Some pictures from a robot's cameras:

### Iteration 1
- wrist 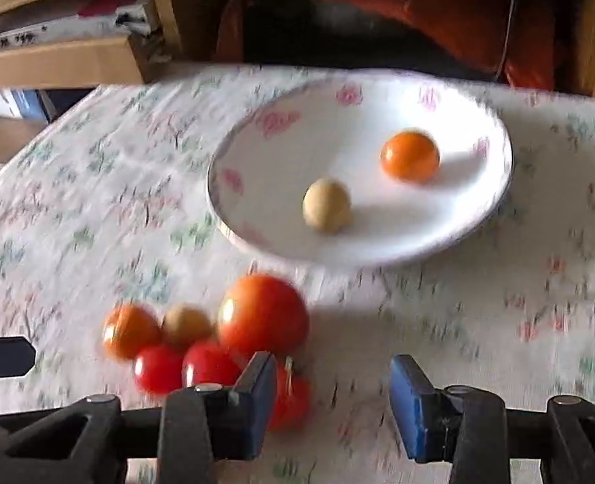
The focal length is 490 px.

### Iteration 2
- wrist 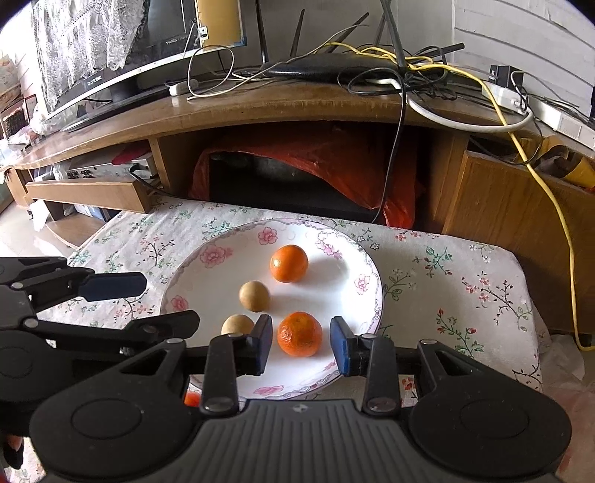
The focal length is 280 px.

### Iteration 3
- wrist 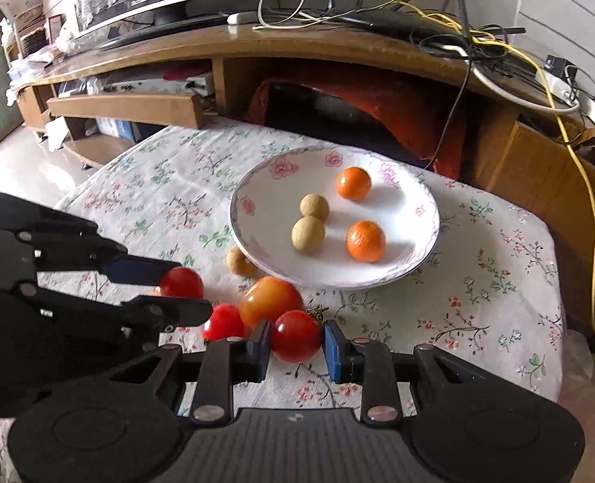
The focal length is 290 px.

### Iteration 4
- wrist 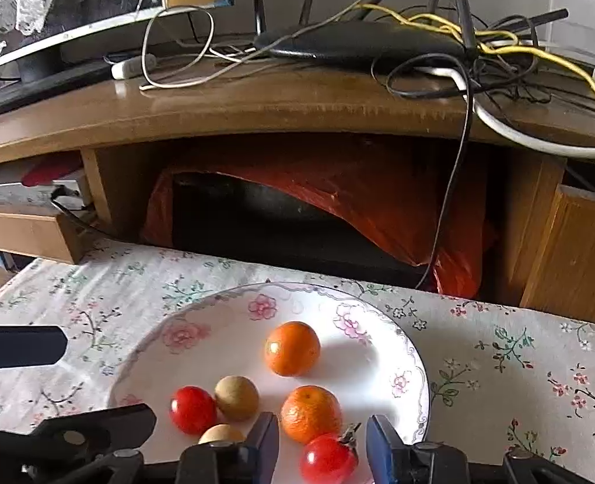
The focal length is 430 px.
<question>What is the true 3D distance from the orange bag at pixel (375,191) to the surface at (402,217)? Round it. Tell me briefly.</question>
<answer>The distance is about 4 centimetres.</answer>
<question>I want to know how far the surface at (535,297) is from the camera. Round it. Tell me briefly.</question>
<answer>Roughly 29 centimetres from the viewpoint.</answer>
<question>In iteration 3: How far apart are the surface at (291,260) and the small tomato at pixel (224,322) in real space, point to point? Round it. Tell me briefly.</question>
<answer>I'd say 8 centimetres.</answer>
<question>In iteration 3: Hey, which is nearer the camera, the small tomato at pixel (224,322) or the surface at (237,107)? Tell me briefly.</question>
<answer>The small tomato at pixel (224,322), I think.</answer>
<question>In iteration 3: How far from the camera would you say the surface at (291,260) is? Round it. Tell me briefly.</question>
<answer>About 24 centimetres from the camera.</answer>
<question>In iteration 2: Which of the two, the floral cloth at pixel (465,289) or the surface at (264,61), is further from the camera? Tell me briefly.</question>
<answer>Farther: the surface at (264,61)</answer>
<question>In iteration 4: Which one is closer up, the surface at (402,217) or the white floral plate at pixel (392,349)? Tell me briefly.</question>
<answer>Closer: the white floral plate at pixel (392,349)</answer>
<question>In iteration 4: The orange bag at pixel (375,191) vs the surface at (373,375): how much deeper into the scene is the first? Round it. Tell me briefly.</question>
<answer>Depth difference is 15 centimetres.</answer>
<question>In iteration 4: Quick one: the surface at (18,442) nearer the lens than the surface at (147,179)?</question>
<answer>yes</answer>
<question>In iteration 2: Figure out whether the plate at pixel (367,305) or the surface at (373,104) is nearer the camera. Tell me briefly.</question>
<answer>The plate at pixel (367,305) is nearer the lens.</answer>
